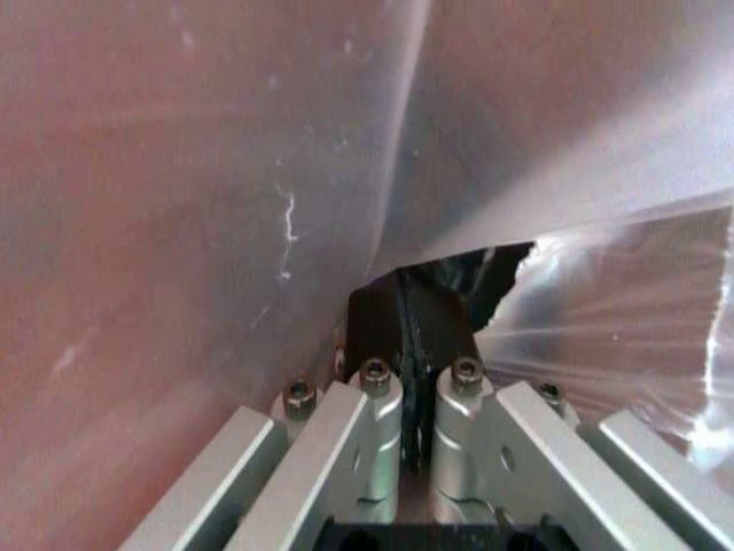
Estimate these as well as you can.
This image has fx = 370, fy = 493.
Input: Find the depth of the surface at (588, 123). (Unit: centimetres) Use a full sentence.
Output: The surface at (588, 123) appears at a camera distance of 14.1 centimetres.
